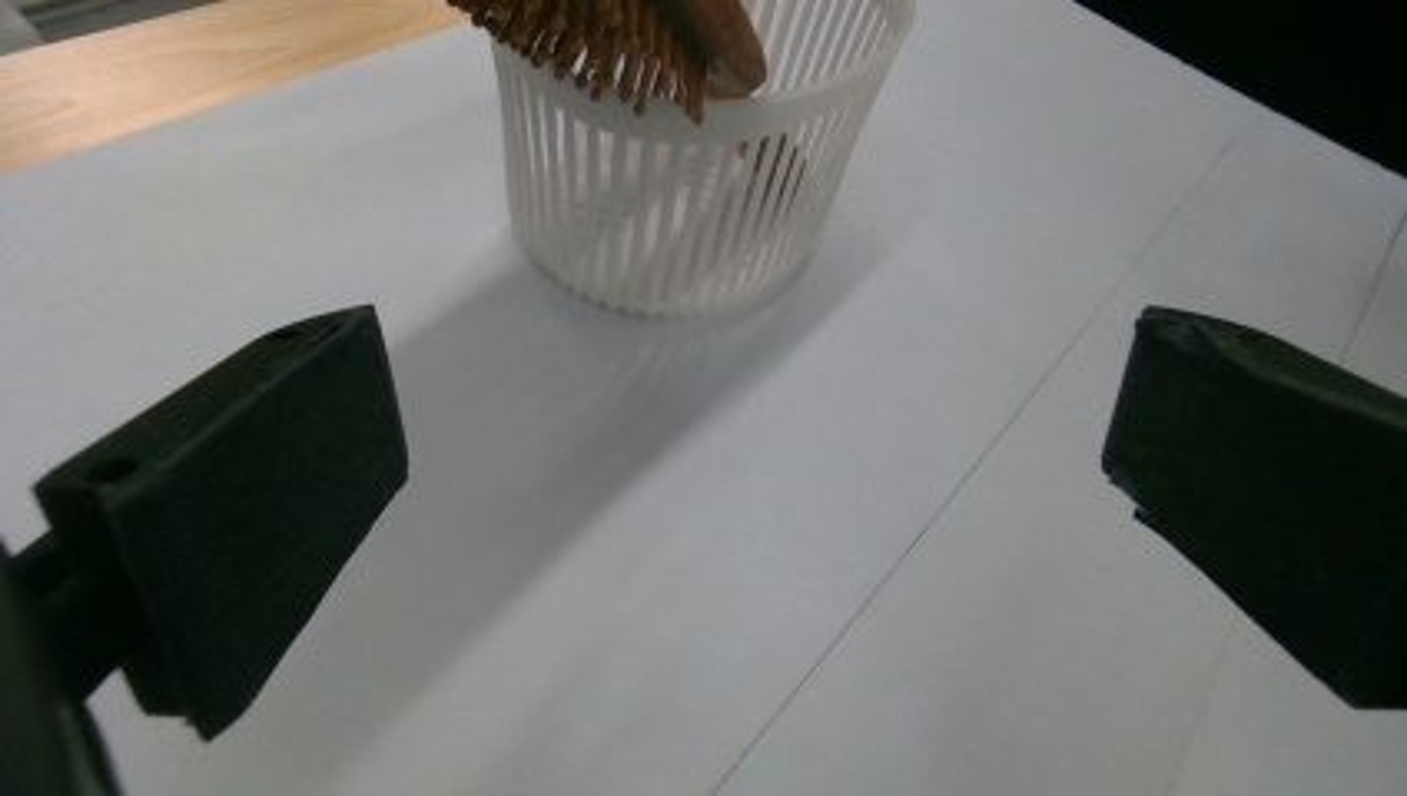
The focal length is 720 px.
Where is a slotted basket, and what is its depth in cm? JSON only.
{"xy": [671, 207], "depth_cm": 20.6}
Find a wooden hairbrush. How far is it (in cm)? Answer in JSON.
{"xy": [671, 51], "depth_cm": 16.1}
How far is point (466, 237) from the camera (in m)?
0.264
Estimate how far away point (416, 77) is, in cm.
31.0
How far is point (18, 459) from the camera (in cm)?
19.1
